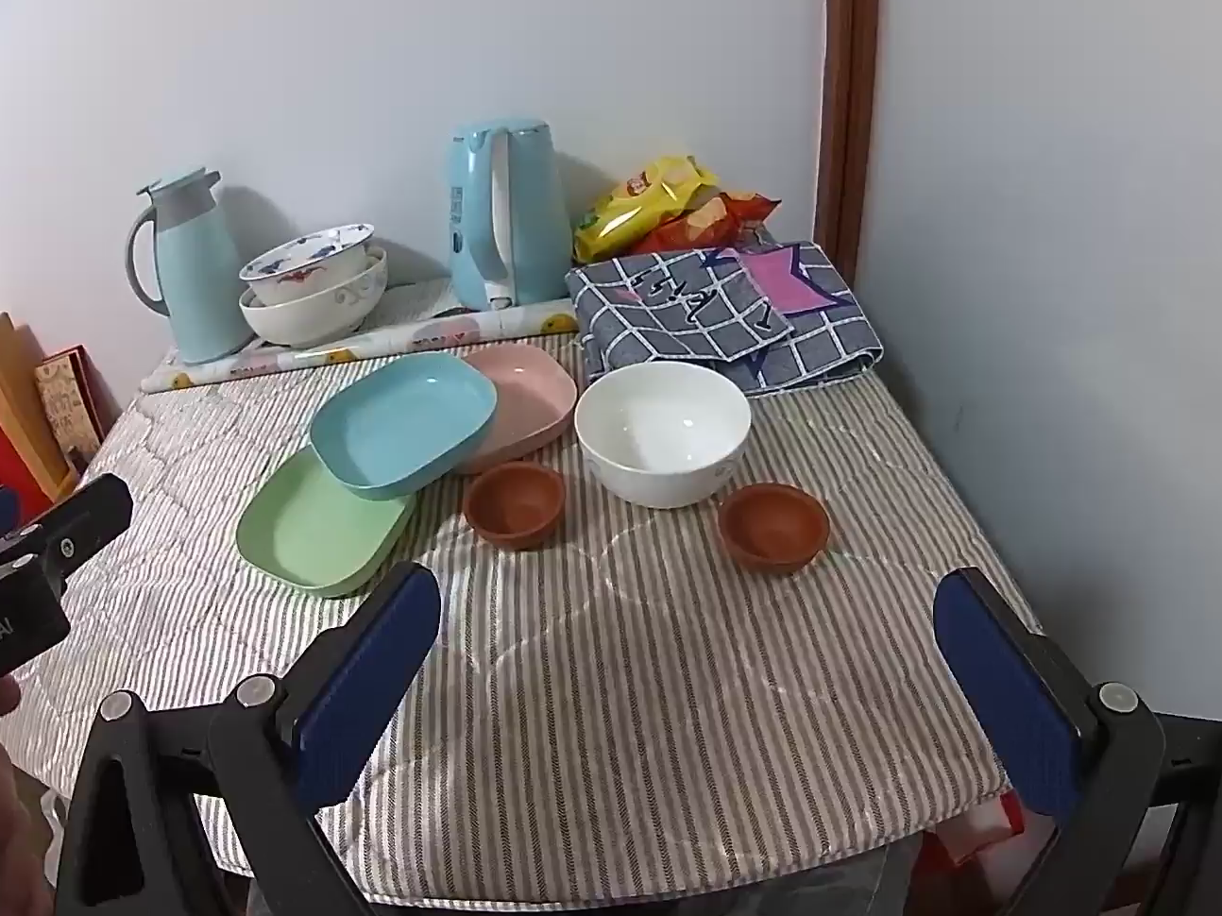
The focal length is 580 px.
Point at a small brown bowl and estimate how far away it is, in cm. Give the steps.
Position in the image: (772, 527)
Opposite edges: (720, 528), (829, 528)
Apparent span = 829 - 720 = 109 px
Physical span ~ 7.2 cm
Depth = focal length * physical span / apparent span = 580 * 7.2 / 109 = 38.3 cm
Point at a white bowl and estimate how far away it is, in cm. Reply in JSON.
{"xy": [663, 433], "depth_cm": 44.7}
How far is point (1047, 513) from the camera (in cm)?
46.1
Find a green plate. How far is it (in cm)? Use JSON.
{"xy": [306, 532], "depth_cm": 37.1}
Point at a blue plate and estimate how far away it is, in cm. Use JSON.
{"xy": [416, 416], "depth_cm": 42.5}
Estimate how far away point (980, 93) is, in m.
0.451
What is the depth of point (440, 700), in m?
0.286
